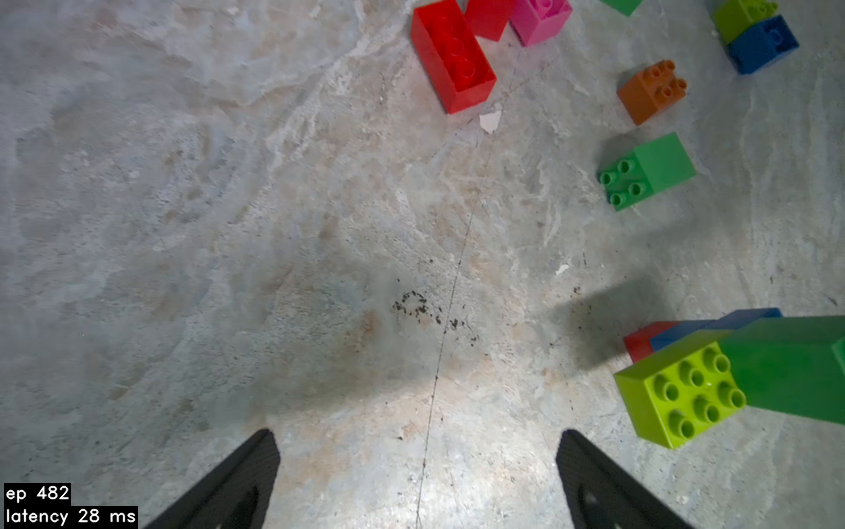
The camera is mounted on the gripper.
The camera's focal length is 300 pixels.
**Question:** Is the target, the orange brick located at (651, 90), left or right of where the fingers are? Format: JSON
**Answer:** {"estimate": "right"}

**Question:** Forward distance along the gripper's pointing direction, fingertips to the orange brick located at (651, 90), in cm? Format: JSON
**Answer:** {"estimate_cm": 20.3}

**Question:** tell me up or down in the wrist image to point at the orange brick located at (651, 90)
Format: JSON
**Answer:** {"estimate": "up"}

